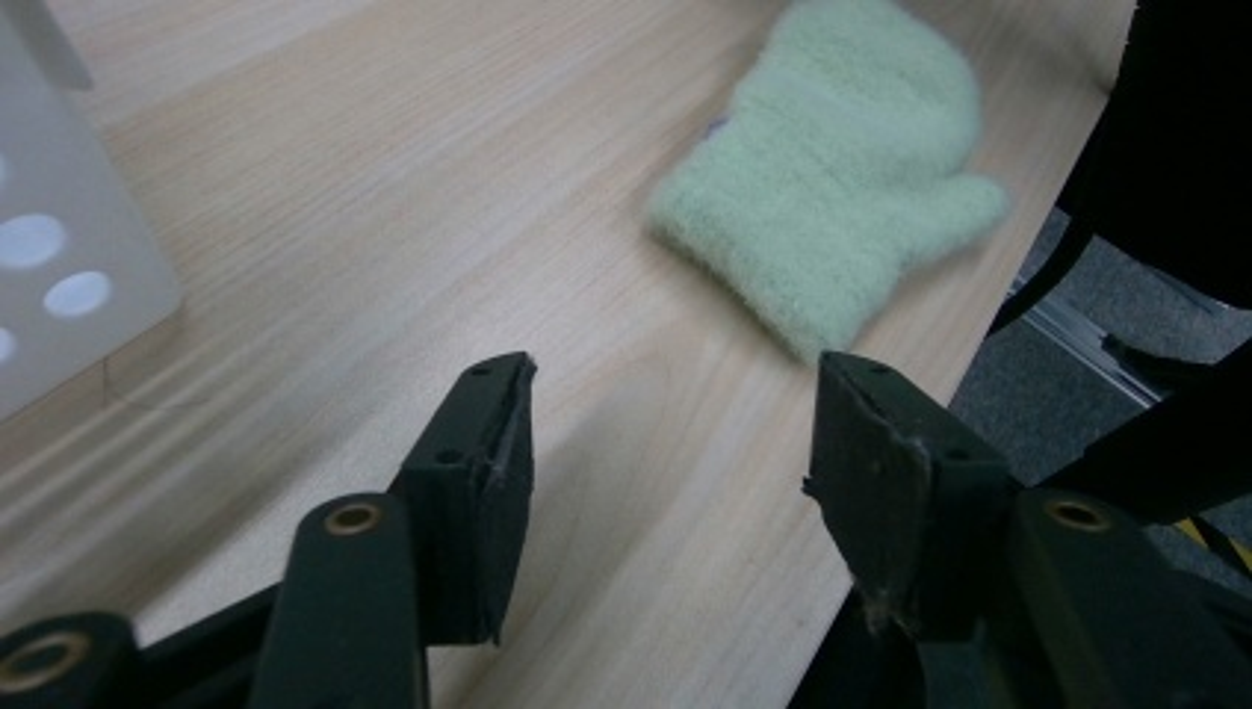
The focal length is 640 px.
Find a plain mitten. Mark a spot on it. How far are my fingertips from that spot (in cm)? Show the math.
Where the fingertips would meet: at (680, 397), depth ≈ 11.4 cm
Plain mitten: at (837, 178), depth ≈ 16.0 cm
Forward = object depth - fingertip depth = 16.0 - 11.4 = 4.6 cm
Right of the fingertips ≈ 4.3 cm
Down from the fingertips ≈ -5.2 cm
Total distance = √(forward² + right² + down²) = √(4.6² + 4.3² + (-5.2)²) = 8.2 cm
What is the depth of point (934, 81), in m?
0.180
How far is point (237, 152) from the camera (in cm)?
14.7
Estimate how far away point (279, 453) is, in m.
0.121
